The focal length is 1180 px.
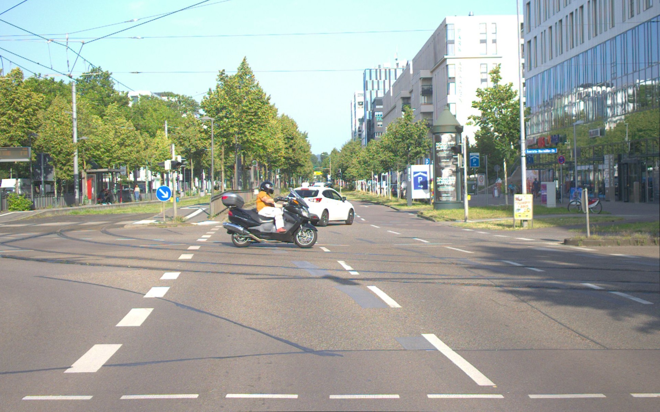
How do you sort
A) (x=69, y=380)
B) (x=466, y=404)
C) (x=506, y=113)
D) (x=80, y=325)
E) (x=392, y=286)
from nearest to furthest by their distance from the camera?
1. (x=466, y=404)
2. (x=69, y=380)
3. (x=80, y=325)
4. (x=392, y=286)
5. (x=506, y=113)

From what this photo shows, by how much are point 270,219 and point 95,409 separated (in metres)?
19.6

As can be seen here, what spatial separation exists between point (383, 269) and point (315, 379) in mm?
10901

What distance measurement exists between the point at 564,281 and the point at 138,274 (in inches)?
269

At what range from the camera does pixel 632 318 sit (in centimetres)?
1260

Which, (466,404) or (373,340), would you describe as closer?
(466,404)

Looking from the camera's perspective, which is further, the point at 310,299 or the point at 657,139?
the point at 657,139

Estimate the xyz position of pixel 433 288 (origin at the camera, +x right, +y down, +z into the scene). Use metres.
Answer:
(1.46, 1.18, 16.22)

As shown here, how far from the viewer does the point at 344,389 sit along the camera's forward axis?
856 cm

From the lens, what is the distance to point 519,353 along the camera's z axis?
10.3 metres

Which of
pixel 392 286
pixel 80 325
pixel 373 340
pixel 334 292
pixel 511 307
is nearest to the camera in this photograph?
pixel 373 340

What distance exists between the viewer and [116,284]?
17146 millimetres

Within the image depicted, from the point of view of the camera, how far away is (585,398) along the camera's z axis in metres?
8.28

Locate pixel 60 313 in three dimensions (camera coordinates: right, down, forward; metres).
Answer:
(-3.05, 1.27, 13.45)

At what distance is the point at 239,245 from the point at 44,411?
795 inches

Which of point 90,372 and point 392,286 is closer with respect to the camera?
point 90,372

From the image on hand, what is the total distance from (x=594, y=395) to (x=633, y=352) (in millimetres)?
2123

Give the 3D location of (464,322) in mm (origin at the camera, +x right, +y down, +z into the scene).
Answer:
(1448, 1264, 12445)

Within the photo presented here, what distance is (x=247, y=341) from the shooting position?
11.1m

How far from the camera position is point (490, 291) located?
15.6 meters

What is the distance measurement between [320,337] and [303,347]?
73 cm

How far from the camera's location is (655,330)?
11.5 m

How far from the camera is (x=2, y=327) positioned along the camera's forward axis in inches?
483
